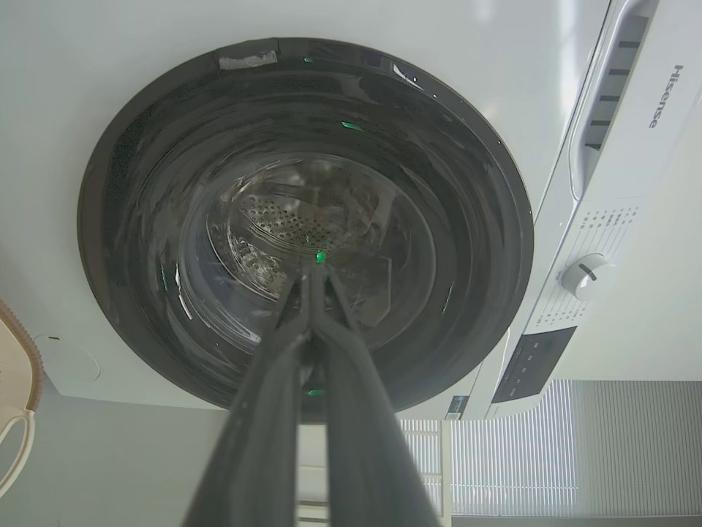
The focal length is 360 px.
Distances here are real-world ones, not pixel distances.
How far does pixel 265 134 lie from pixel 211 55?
77mm

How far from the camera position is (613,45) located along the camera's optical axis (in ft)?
1.061

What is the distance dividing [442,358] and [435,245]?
0.155 m

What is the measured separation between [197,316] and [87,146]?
0.777 ft

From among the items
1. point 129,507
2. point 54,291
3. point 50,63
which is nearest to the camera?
point 50,63

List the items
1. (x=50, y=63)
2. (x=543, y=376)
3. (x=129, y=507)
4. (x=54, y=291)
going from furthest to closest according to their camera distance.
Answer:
(x=129, y=507) > (x=543, y=376) > (x=54, y=291) > (x=50, y=63)

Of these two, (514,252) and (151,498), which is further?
(151,498)

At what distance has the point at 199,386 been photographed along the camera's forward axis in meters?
0.490

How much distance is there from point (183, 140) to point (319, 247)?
0.711ft

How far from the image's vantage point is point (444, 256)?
0.409m

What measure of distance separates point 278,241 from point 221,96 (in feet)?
0.703

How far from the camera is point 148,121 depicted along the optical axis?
1.007ft

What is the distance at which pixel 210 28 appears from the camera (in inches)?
11.57

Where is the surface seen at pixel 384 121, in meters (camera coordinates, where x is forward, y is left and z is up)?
(0.318, -0.029, 0.126)

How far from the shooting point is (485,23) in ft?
0.971

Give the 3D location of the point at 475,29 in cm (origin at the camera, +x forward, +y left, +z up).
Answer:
(29.8, -10.4, 19.5)

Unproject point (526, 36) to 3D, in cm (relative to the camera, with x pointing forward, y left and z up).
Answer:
(30.5, -14.8, 19.3)

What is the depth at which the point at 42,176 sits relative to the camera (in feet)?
1.204

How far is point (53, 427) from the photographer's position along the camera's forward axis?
582 mm

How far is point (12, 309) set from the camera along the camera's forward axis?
1.567 feet

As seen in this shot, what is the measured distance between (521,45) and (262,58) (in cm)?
22.0

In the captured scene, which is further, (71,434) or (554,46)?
(71,434)
